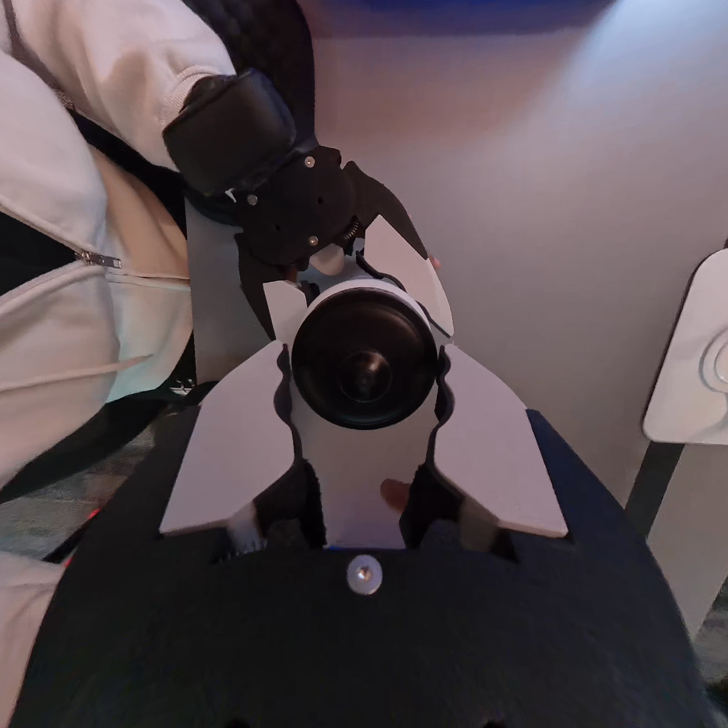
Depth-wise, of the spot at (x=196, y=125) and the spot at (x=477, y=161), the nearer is the spot at (x=196, y=125).
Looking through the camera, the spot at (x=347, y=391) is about 13.1 cm away.
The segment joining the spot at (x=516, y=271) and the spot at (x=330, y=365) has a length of 28.3 cm.
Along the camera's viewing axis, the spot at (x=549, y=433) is 8.3 cm out.
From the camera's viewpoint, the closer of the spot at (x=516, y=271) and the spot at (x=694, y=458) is the spot at (x=516, y=271).
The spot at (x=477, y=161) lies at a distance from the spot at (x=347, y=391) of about 29.3 cm.
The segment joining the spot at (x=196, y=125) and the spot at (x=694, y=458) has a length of 60.6 cm.
